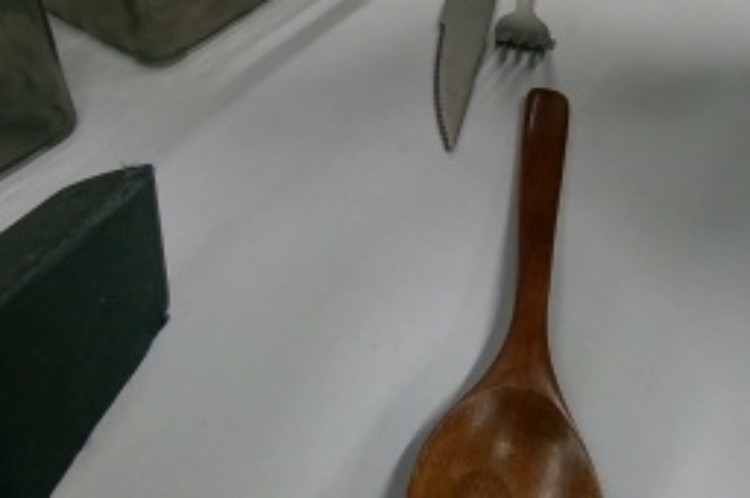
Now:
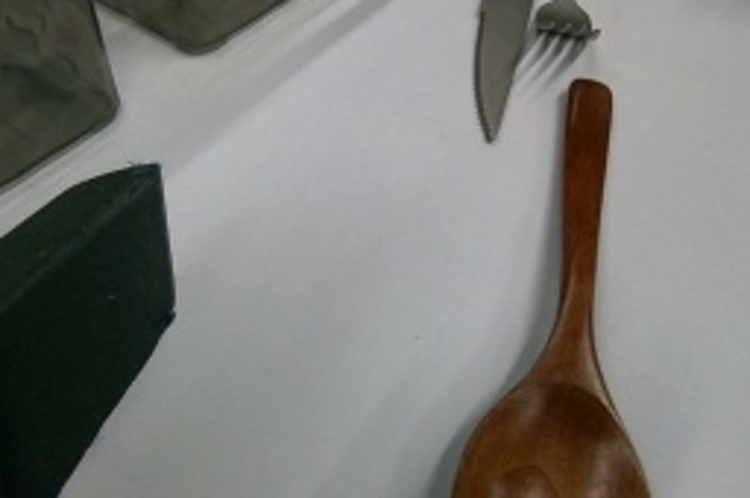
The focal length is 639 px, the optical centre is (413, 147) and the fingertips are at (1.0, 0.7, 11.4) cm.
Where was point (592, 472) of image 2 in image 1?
[545, 474]
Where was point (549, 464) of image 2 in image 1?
[503, 467]
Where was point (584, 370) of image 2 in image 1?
[537, 374]
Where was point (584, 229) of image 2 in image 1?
[539, 236]
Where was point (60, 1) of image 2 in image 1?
[13, 15]
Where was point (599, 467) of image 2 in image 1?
[552, 469]
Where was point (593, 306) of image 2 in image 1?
[547, 310]
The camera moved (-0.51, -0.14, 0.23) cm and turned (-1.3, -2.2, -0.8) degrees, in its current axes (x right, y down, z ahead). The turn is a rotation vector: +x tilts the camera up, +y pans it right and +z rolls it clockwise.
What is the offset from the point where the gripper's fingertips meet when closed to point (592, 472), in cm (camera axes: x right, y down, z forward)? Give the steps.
Match in image 1: (545, 474)
Lens distortion: small
With the camera's turn undone = (545, 474) rotated by (1.3, 2.2, 0.8) degrees = (565, 461)
Parallax in x = 565 - 592 = -27 px
Pixels from centre = 565 - 413 = 152 px
Depth = (focal length * move right - pixels from centre * move ahead) / parallax = (639 * (-0.51) - 152 * 0.23) / (-27) = (-325.89 - 34.96) / (-27) = -360.85 / (-27) = 13.4 cm
Right of the camera = (x - centre x) * depth / focal length = (592 - 413) * 13.4 / 639 = 3.8 cm
Down from the camera = (y - centre y) * depth / focal length = (472 - 147) * 13.4 / 639 = 6.8 cm
From the fingertips = (right, down, depth) - fingertips = (3.8, 6.8, 13.4) - (1.0, 0.7, 11.4) = (2.8, 6.1, 2.0) cm
Would the fingertips close on that exact spot? no
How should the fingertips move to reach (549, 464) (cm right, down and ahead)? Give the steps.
Match in image 1: (503, 467)
Lens distortion: small
With the camera's turn undone = (503, 467) rotated by (1.3, 2.2, 0.8) degrees = (523, 452)
Parallax in x = 523 - 549 = -26 px
Pixels from centre = 523 - 413 = 110 px
Depth = (focal length * move right - pixels from centre * move ahead) / parallax = (639 * (-0.51) - 110 * 0.23) / (-26) = (-325.89 - 25.3) / (-26) = -351.19 / (-26) = 13.5 cm
Right of the camera = (x - centre x) * depth / focal length = (549 - 413) * 13.5 / 639 = 2.9 cm
Down from the camera = (y - centre y) * depth / focal length = (464 - 147) * 13.5 / 639 = 6.7 cm
From the fingertips = (right, down, depth) - fingertips = (2.9, 6.7, 13.5) - (1.0, 0.7, 11.4) = (1.9, 6.0, 2.1) cm
Would the fingertips close on that exact spot? no
